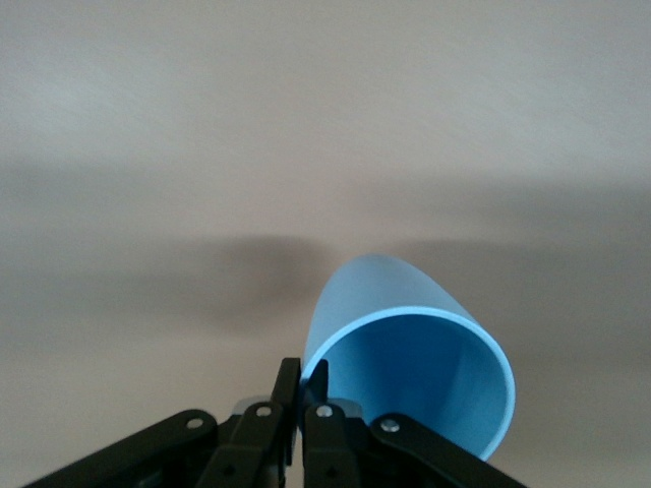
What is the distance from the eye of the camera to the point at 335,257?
323 millimetres

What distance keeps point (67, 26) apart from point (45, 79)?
40 mm

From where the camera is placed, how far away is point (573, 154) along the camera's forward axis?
0.31 meters

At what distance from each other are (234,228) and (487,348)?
8.69 inches

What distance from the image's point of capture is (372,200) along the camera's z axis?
313 mm

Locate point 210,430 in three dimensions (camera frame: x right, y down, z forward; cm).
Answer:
(-3.3, 5.1, 11.0)

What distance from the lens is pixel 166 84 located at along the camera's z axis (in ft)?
0.93

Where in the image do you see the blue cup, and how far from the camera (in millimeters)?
[412, 361], 218 millimeters

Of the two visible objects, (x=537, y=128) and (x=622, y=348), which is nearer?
(x=537, y=128)

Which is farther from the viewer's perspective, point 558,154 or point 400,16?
point 558,154

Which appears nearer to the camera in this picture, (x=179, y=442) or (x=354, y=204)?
(x=179, y=442)

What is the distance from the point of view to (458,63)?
29.1 cm

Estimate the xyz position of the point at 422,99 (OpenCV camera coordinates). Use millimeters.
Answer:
(71, -113, 296)

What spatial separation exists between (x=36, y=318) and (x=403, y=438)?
0.34 meters

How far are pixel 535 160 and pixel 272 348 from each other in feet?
0.88

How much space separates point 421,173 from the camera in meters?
0.31

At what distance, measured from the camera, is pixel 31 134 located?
284 millimetres

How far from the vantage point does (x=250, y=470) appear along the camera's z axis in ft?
0.29
